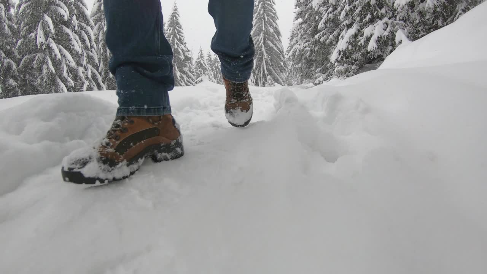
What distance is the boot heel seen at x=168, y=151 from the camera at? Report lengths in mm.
Depth: 608 mm.
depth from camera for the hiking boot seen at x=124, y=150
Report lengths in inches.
About 21.1 in.
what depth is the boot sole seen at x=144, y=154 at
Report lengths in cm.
It's 57.2 cm away.
